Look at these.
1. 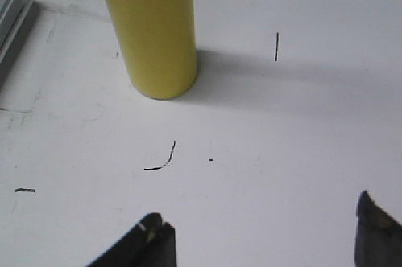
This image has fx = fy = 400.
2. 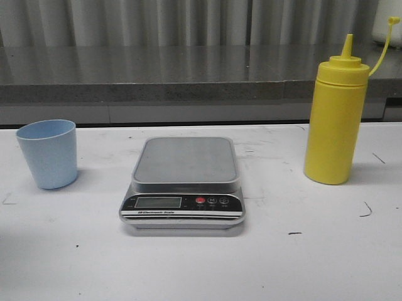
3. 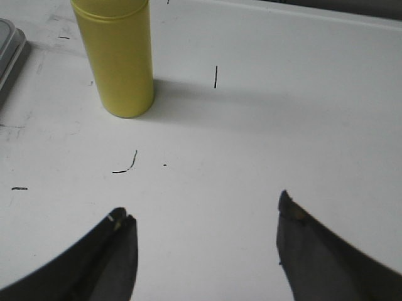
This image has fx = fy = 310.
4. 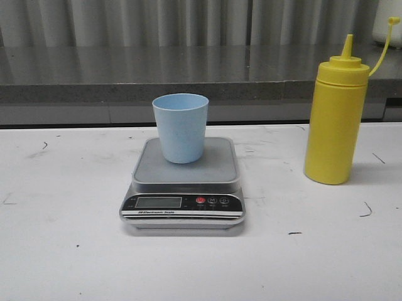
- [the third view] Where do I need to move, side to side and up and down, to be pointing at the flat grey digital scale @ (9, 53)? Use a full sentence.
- Centering the claw on the flat grey digital scale @ (9, 53) means moving it 22.3 centimeters left and 4.2 centimeters up.
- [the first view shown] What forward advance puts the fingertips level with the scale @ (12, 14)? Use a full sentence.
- Along the gripper's pointing direction, the scale @ (12, 14) lies ahead of the fingertips by 27.4 centimeters.
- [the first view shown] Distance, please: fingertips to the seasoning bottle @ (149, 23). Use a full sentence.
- The straight-line distance between the gripper tips and the seasoning bottle @ (149, 23) is 21.1 centimeters.
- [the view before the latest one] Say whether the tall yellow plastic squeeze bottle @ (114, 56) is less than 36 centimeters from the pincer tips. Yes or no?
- Yes.
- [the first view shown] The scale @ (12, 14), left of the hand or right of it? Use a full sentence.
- Aligning the TCP with the scale @ (12, 14) requires a shift to the left.
